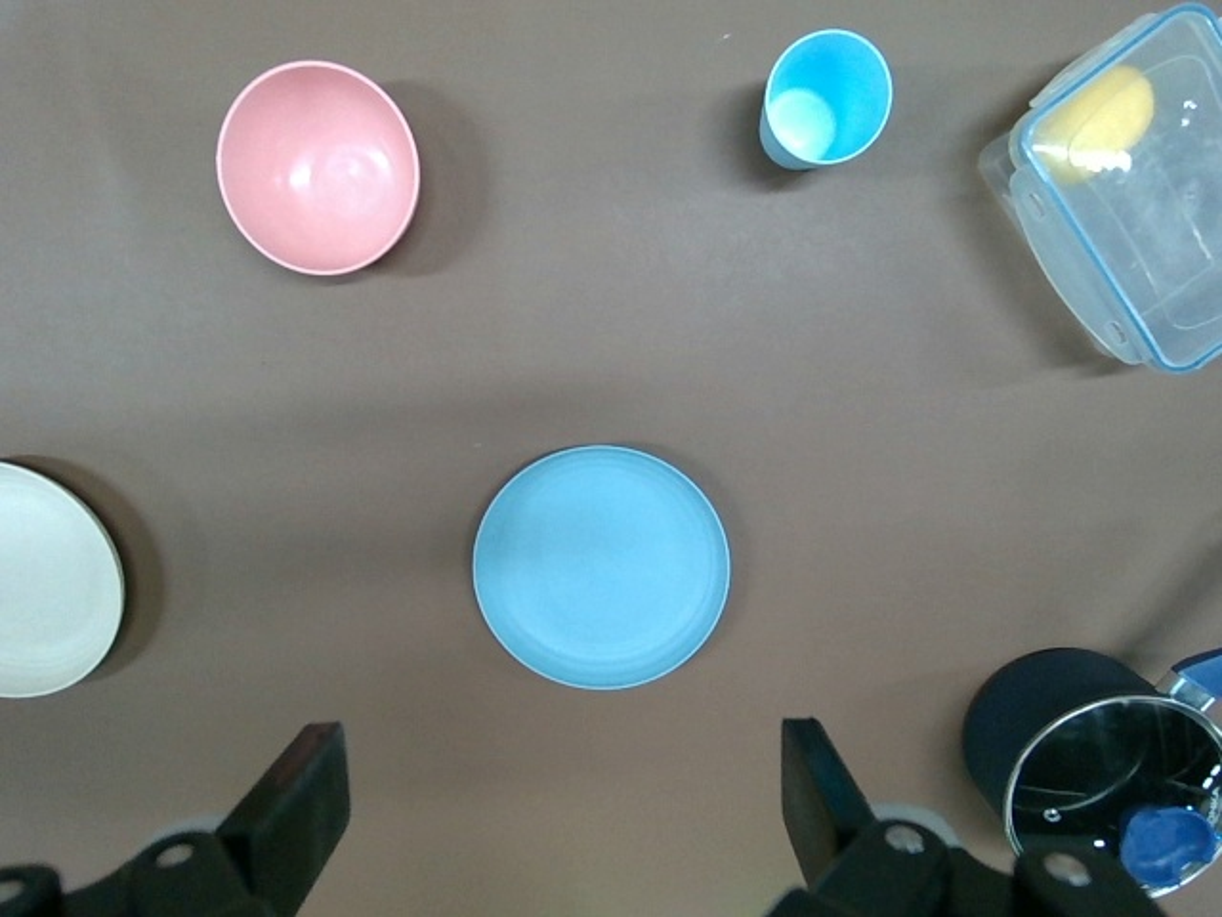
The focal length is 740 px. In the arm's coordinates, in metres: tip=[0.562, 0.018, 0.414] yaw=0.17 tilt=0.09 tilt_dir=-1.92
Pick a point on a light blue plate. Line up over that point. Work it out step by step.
Light blue plate: at (600, 545)
Spot straight below the gripper: (621, 431)
Offset right in the picture ≈ -0.018 m
Offset up in the picture ≈ -0.090 m
Picture right, in the arm's axes = (cos(yaw), sin(yaw)) = (cos(0.17), sin(0.17)) = (0.986, 0.169)
Picture up, in the arm's axes = (-sin(yaw), cos(yaw)) = (-0.169, 0.986)
Move = offset right × picture right + offset up × picture up = -0.018 × (0.986, 0.169) + (-0.090) × (-0.169, 0.986) = (-0.003, -0.092) m
Target = tip + move = (0.562, 0.018) + (-0.003, -0.092) = (0.559, -0.074) m
Distance to move = √((-0.003)² + (-0.092)²) = 0.092 m
Lined up before moving (within 0.02 m)? 0.092 ≥ 0.02, so no
